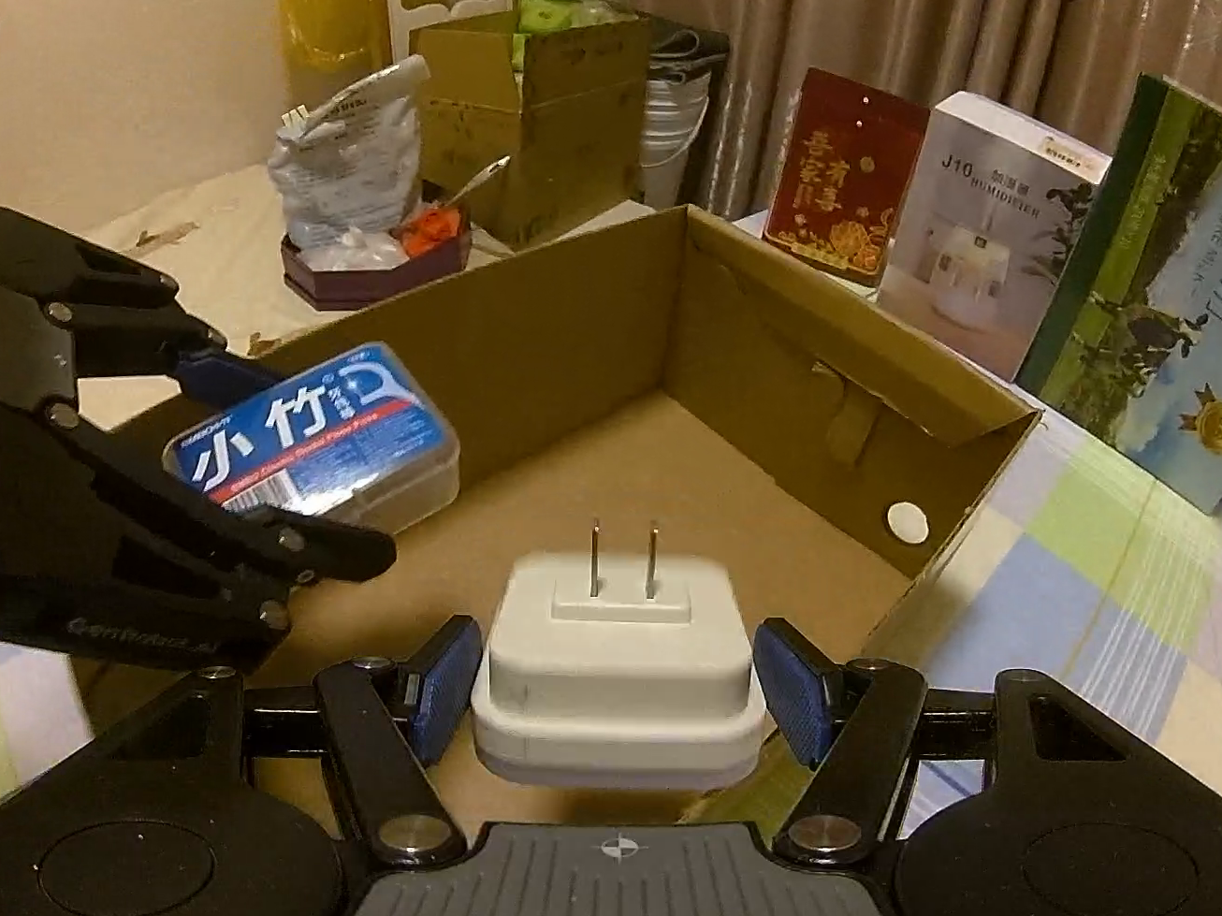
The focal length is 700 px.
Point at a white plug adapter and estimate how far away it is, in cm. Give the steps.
Location: (617, 660)
Endpoints: (481, 666), (752, 673)
Apparent size = √((752 − 481)² + (673 − 666)²) = 271 px
Physical size ≈ 4.8 cm
Distance = focal length × physical size / apparent size = 700 × 4.8 / 271 = 12.4 cm
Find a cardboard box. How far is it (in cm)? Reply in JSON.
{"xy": [715, 472], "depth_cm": 39.4}
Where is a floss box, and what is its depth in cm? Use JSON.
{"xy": [312, 444], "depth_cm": 18.9}
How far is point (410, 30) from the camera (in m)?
1.107
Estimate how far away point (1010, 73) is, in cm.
104.4
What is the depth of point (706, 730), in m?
0.117
